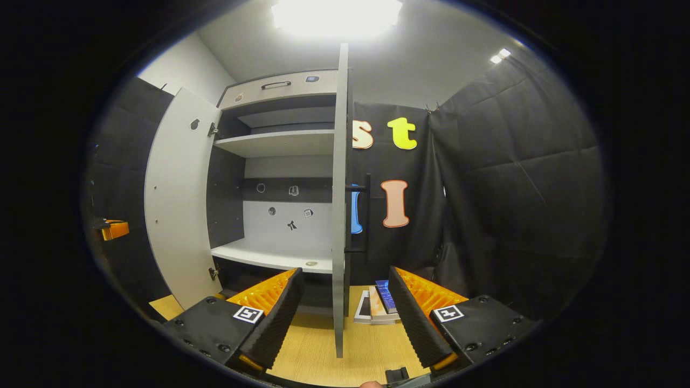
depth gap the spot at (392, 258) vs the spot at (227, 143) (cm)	52
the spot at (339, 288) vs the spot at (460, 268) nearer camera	spot at (339, 288)
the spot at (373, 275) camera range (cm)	94
